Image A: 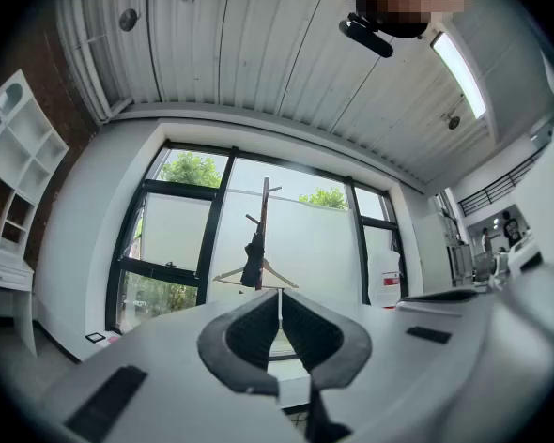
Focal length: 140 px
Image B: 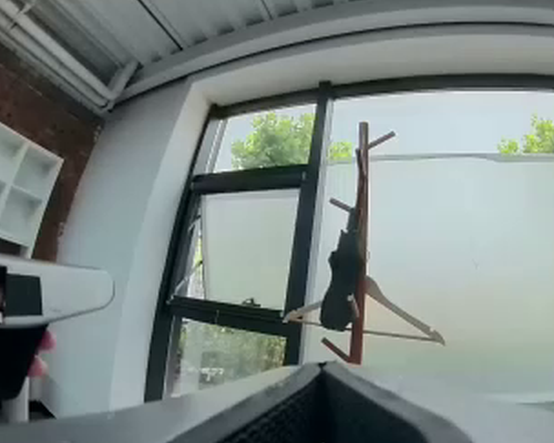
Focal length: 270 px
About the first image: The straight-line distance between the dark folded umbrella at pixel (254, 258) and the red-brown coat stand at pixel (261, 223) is 0.18 m.
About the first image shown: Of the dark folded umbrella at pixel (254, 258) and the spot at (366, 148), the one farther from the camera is the spot at (366, 148).
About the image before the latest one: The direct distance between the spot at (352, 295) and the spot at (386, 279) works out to 0.64 m.
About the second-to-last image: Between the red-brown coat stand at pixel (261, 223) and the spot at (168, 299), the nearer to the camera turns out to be the red-brown coat stand at pixel (261, 223).
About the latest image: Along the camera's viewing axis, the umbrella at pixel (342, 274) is 0.63 m out.
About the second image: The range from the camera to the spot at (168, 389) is 1.56 m.
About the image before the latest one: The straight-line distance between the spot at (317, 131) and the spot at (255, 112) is 0.76 m.
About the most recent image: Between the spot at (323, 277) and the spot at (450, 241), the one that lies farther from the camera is the spot at (323, 277).
